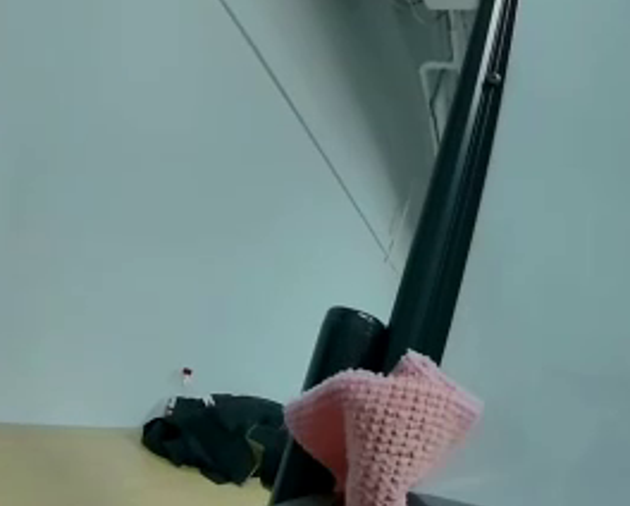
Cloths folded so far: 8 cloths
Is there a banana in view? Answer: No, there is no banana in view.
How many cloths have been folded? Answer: 8 cloths
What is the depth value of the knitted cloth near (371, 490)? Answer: That's 7.3 centimeters.
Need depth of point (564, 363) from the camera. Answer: It's roughly 8.8 centimeters from the lens.
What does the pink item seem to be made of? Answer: It seems to be made of a soft, textured fabric.
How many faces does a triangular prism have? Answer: A triangular prism has five faces.
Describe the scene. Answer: A pink textured cloth is in the foreground, in front of dark cylindrical parts, one of which rises toward the top of the photo. Behind it, a crumpled dark fabric item lies on a yellowish surface against a pale bluish wall.
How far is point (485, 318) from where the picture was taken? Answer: Roughly 10.4 centimeters from the viewpoint.
